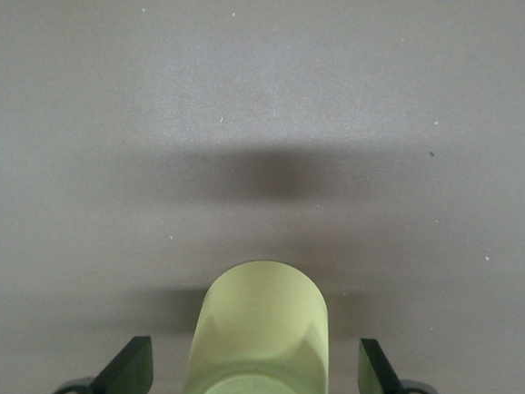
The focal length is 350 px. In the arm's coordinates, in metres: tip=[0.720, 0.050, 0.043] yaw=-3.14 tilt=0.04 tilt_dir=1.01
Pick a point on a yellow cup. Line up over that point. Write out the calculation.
Yellow cup: at (258, 365)
Going straight down, the gripper lands at: (258, 347)
Error right in the image ~ 0.003 m
Error up in the image ~ 0.014 m, after correcting for the viewing angle (in raw pixels, the point is below the landing spot)
Image right, in the arm's axes = (cos(yaw), sin(yaw)) = (cos(-3.14), sin(-3.14)) = (-1.000, -0.002)
Image up, in the arm's axes = (-sin(yaw), cos(yaw)) = (0.002, -1.000)
Move = error right * image right + error up * image up = 0.003 * (-1.000, -0.002) + 0.014 * (0.002, -1.000) = (-0.003, -0.014) m
New position = tip + move = (0.720, 0.050) + (-0.003, -0.014) = (0.717, 0.036) m
Distance to move = sqrt((-0.003)**2 + (-0.014)**2) = 0.014 m
Lined up already (within 0.02 m)? 0.014 < 0.02, so yes
